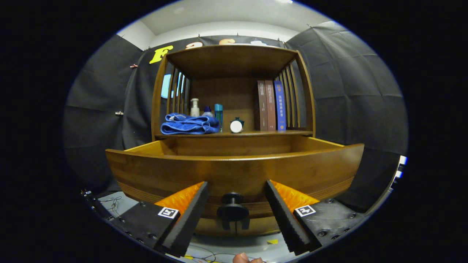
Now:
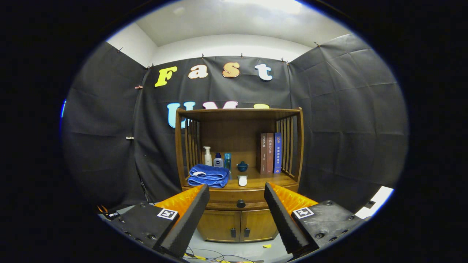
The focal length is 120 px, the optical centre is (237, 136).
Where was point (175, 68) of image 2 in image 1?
[171, 47]
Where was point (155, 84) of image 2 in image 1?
[150, 62]
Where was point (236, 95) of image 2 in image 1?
hidden
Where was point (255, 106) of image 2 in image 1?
hidden
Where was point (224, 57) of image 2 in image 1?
[220, 36]
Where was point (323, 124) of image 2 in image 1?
[326, 90]
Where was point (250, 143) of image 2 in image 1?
[246, 100]
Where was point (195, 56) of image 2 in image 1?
[191, 37]
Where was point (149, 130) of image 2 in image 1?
[139, 104]
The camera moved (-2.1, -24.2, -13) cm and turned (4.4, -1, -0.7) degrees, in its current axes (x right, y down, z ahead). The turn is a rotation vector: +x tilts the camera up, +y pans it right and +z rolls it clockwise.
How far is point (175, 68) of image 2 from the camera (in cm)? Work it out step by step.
Same point in image 1: (171, 47)
Lens distortion: too large to triangulate
Depth ≈ 114.4 cm
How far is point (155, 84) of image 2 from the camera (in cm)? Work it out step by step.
Same point in image 1: (150, 62)
Lens distortion: too large to triangulate
Depth ≈ 108.0 cm
